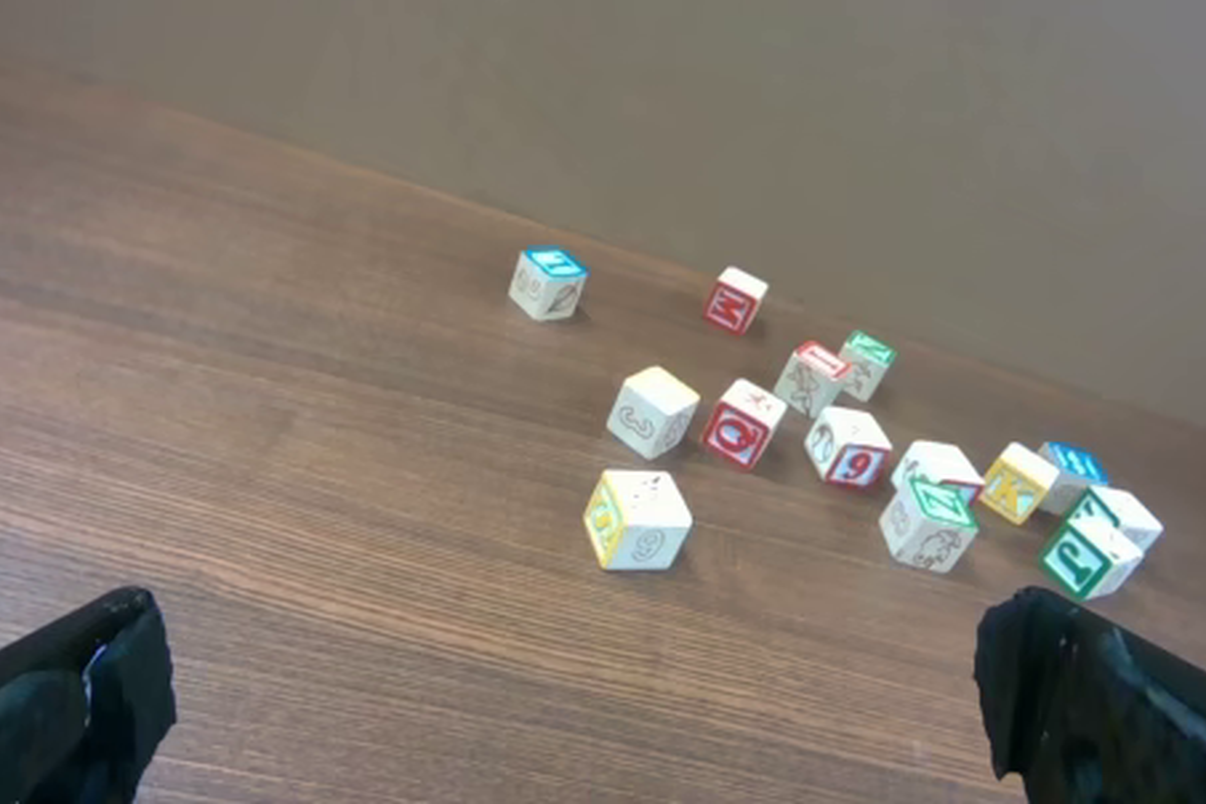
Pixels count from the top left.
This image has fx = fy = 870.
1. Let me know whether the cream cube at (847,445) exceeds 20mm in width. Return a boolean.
true
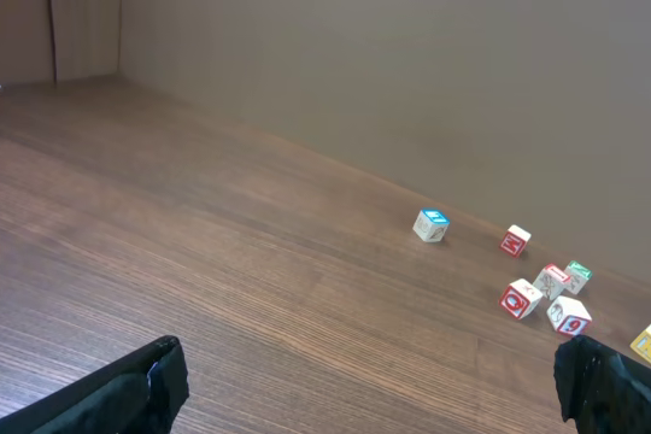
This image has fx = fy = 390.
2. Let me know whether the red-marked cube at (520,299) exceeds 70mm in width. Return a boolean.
false
